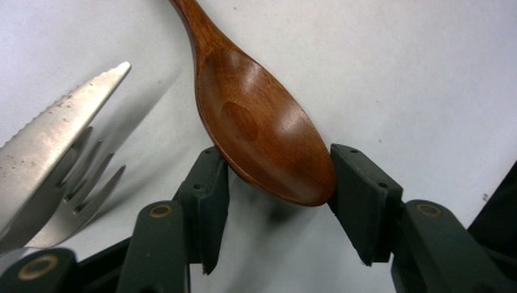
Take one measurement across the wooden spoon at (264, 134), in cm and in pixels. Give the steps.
Physical size ≈ 6.6 cm
Edges: (190, 36), (317, 205)
Size in the image = √((317 − 190)² + (205 − 36)²) = 211 px
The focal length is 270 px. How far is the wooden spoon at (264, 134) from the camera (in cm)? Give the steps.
Distance = focal length × physical size / size in the image = 270 × 6.6 / 211 = 8.4 cm
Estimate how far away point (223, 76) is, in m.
0.09
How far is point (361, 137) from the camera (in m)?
0.11
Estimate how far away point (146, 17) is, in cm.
11.0
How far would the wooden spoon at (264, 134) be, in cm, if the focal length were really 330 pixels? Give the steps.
Distance = focal length × physical size / size in the image = 330 × 6.6 / 211 = 10.3 cm
